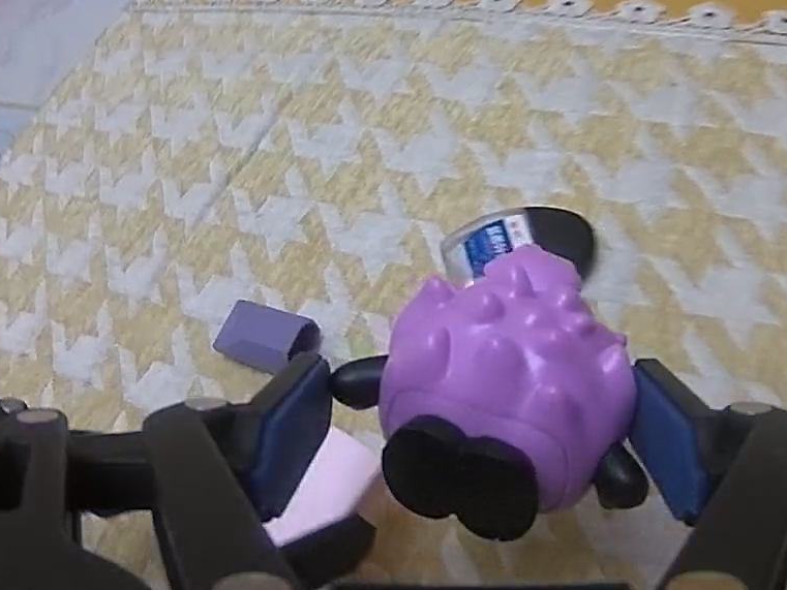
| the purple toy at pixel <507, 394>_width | 4 cm |
